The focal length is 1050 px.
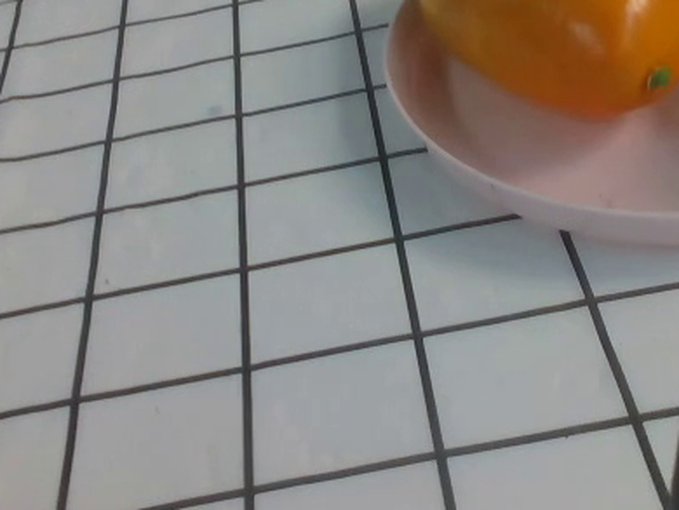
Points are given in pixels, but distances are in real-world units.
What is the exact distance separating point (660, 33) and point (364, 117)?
105 mm

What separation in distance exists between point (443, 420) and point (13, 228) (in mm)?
165

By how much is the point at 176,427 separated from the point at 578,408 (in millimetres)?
102

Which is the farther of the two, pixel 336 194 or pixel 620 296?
pixel 336 194

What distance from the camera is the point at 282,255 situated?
0.313 meters

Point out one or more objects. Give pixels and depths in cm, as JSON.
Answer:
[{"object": "pink plate", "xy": [646, 178], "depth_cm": 30.5}]

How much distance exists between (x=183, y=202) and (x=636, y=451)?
6.47 inches

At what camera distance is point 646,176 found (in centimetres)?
30.5

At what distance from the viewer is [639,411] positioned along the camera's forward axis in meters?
0.252

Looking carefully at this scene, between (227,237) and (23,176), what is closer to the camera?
(227,237)

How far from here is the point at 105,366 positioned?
295 mm

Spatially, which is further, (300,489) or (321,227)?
(321,227)

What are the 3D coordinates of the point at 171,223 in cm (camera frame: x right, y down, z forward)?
(-5.3, -1.0, 33.3)

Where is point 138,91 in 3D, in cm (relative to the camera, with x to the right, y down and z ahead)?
(-7.5, -6.1, 39.1)

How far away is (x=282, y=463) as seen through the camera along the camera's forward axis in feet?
0.856

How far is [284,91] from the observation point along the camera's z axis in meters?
0.373

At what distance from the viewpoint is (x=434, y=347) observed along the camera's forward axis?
277 mm

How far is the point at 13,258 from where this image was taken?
33.6 centimetres
